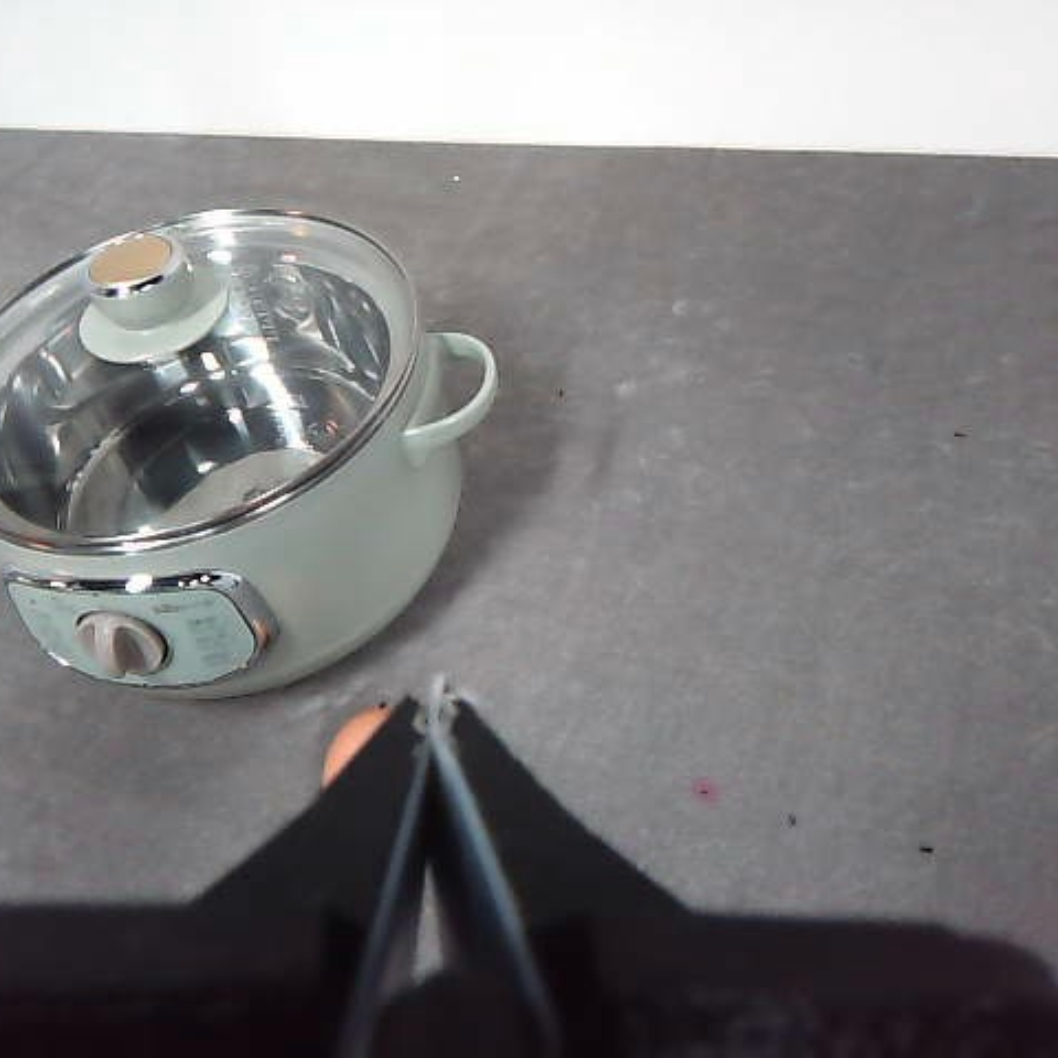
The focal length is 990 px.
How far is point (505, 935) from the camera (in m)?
0.081
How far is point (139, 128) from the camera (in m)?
0.916
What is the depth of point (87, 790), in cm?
48.5
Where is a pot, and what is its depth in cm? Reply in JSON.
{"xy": [217, 532], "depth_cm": 39.9}
